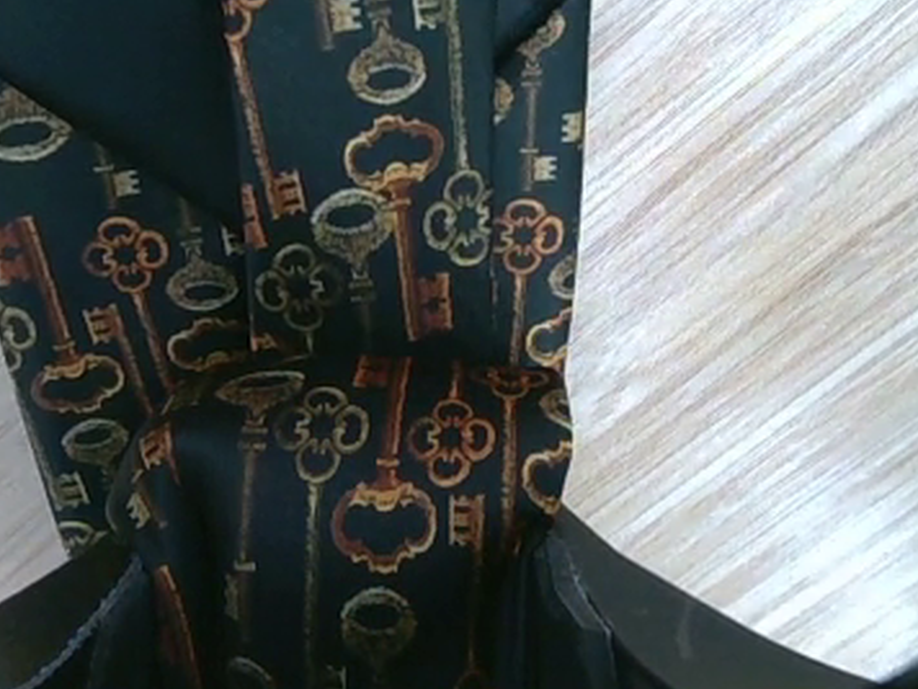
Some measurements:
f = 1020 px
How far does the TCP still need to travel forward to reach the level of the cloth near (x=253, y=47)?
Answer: 0.7 inches.
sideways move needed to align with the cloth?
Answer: Left: 0.4 inches.
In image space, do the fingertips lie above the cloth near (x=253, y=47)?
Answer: No.
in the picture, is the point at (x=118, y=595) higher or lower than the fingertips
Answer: Lower.
